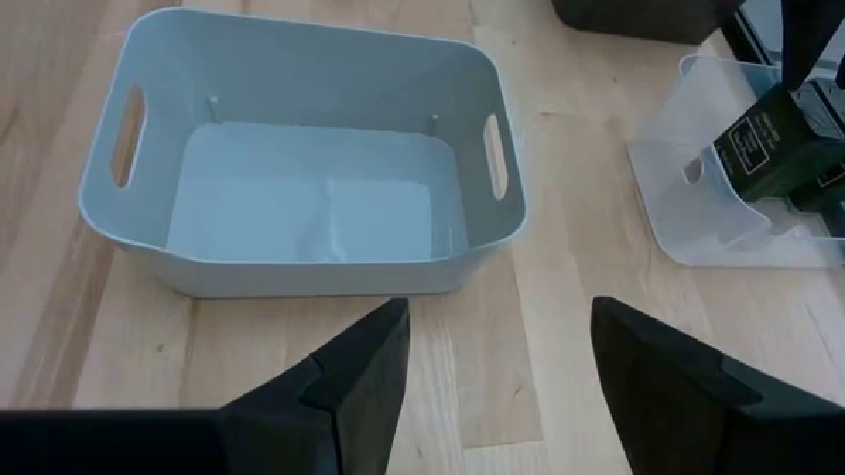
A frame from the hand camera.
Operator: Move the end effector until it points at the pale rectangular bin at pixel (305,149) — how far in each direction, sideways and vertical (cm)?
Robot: left 11, then up 0
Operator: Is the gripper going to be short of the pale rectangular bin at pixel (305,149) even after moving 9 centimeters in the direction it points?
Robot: Yes
